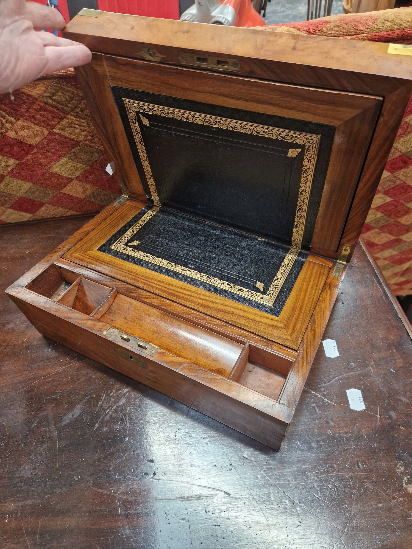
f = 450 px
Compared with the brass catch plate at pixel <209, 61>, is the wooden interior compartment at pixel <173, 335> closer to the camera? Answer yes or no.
No.
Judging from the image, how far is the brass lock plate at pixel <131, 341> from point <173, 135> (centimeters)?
26.2 cm.
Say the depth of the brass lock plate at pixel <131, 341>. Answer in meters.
0.495 m.
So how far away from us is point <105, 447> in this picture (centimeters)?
51.5 cm.
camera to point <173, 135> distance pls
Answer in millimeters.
565 mm.
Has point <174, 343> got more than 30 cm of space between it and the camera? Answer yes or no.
Yes.
